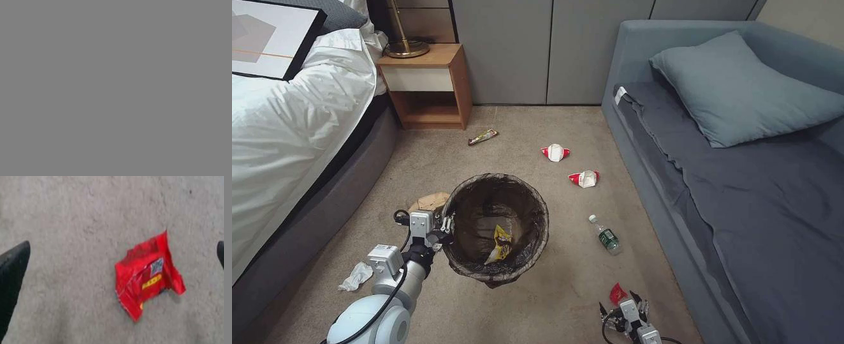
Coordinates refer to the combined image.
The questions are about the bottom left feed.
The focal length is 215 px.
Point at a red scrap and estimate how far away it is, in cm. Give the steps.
Location: (148, 276)
Edges: (116, 293), (173, 263)
Size in pixels = √((173 − 116)² + (293 − 263)²) = 64 px
Physical size ≈ 5.7 cm
Distance from the camera = focal length × physical size ÷ size in pixels = 215 × 5.7 ÷ 64 = 19.1 cm
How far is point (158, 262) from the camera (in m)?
0.185
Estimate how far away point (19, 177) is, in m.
0.210
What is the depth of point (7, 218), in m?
0.193
